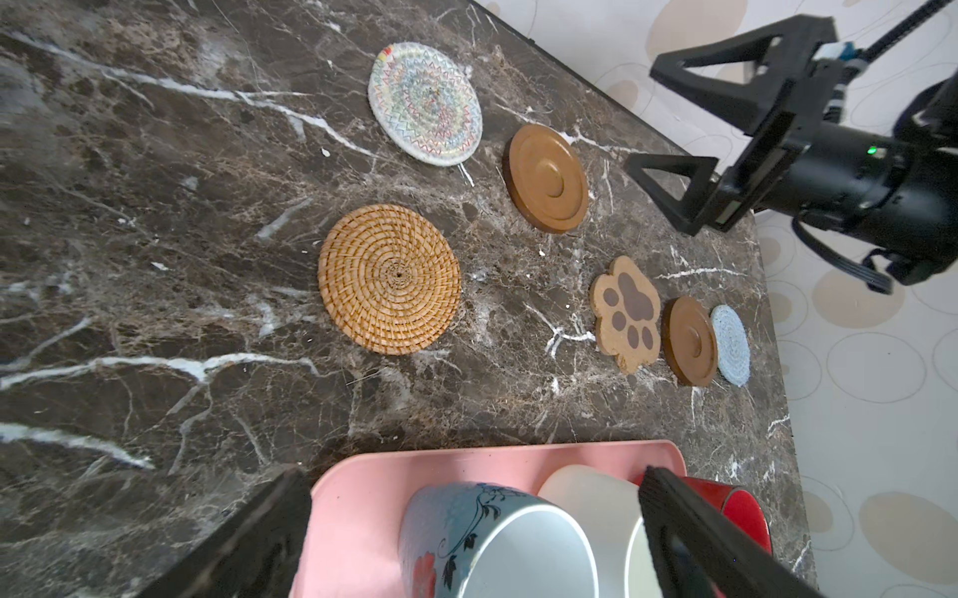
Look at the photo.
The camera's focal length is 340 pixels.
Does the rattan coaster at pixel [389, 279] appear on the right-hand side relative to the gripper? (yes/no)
no

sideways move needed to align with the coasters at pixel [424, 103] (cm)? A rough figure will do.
left 4

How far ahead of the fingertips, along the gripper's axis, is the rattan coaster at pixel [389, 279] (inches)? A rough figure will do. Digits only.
7

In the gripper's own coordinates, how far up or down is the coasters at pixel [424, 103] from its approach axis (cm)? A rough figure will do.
up 10

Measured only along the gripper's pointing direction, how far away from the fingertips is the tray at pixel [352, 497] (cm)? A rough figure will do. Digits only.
7

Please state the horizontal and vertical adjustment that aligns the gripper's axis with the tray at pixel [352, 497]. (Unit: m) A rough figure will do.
left 0.07, down 0.11

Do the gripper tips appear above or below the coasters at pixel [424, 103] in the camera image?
below

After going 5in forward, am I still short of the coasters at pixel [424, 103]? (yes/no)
yes

